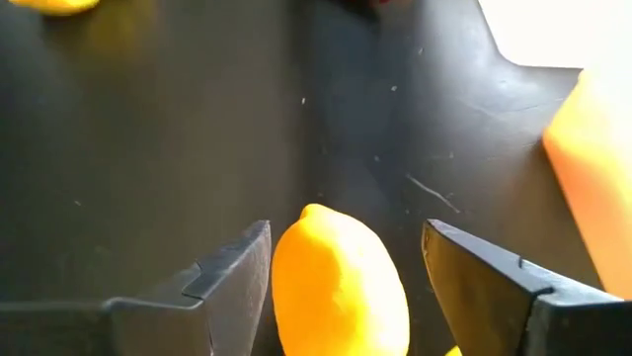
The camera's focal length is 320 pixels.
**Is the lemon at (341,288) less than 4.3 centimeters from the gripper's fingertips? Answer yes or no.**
Yes.

